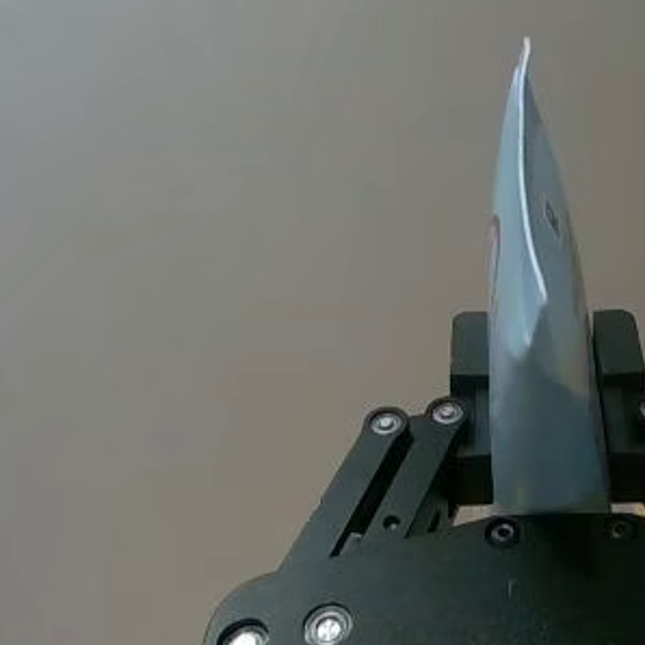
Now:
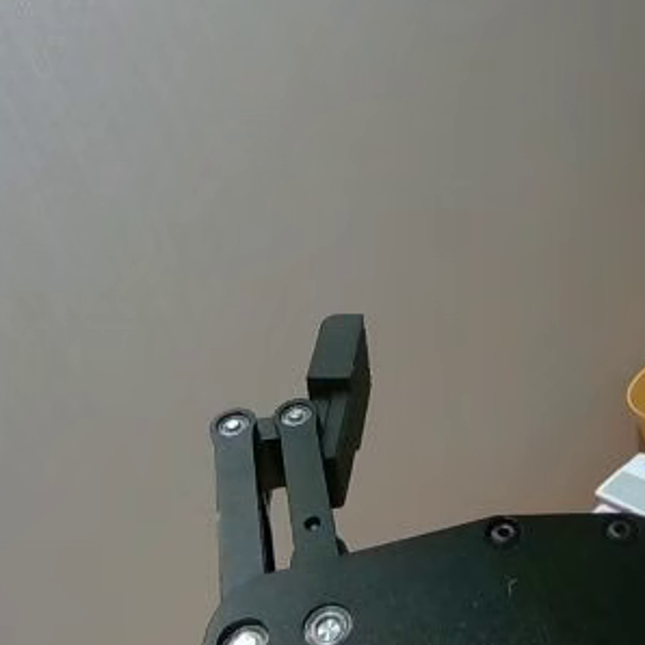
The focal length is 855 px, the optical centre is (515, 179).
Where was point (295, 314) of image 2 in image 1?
[409, 244]
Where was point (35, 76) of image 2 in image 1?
[187, 5]
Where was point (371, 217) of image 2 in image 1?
[483, 156]
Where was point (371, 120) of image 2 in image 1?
[487, 62]
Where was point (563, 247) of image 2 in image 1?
out of view
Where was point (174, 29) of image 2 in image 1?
out of view
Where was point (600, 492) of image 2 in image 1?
out of view
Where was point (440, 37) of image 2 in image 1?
out of view
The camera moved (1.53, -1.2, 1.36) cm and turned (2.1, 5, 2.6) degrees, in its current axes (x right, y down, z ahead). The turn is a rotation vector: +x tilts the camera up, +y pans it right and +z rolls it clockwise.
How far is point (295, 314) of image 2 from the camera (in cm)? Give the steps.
Match in image 1: (409, 244)
Lens distortion: small
Corrected for the turn = (409, 244) rotated by (-2.1, -5, -2.6) degrees = (336, 283)
Shift in x = 336 − 295 = 41 px
Pixels from centre = 336 − 515 = -179 px
Depth = (focal length × move right − pixels from centre × move ahead) / shift = (855 × 1.53 − (-179) × 1.36) / 41 = (1308.15 − (-243.44)) / 41 = 1551.59 / 41 = 37.8 cm
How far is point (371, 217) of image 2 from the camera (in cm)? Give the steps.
Match in image 1: (483, 156)
Lens distortion: small
Corrected for the turn = (483, 156) rotated by (-2.1, -5, -2.6) degrees = (408, 190)
Shift in x = 408 − 371 = 37 px
Pixels from centre = 408 − 515 = -107 px
Depth = (focal length × move right − pixels from centre × move ahead) / shift = (855 × 1.53 − (-107) × 1.36) / 37 = (1308.15 − (-145.52)) / 37 = 1453.67 / 37 = 39.3 cm
